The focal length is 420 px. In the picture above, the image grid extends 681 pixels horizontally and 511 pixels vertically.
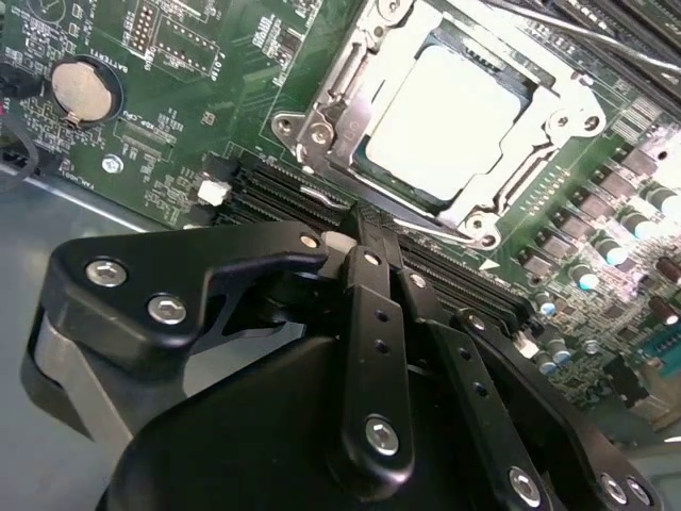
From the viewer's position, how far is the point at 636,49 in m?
0.135

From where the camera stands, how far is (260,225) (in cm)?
10.6

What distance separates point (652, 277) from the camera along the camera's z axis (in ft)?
0.598

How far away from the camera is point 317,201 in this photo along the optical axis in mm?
167

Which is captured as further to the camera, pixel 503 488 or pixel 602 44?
pixel 602 44

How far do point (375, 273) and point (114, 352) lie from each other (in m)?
0.066

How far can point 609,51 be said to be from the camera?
0.135 metres

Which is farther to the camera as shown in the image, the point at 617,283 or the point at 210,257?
the point at 617,283

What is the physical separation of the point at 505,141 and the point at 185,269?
11.8cm

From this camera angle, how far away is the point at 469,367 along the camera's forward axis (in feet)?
0.292

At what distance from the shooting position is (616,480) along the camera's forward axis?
0.080m

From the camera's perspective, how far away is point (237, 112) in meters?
0.151

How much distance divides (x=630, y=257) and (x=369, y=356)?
155mm

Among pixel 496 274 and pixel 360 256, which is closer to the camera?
pixel 360 256

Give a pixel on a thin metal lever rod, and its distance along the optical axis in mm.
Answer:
(432,229), 172 mm

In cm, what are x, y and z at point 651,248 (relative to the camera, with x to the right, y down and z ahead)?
(13.1, -0.2, 17.5)

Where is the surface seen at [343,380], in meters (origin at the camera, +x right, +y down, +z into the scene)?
(0.001, 0.021, 0.071)

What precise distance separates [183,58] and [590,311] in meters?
0.200

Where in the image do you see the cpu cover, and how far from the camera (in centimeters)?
(320, 119), 14.6 centimeters
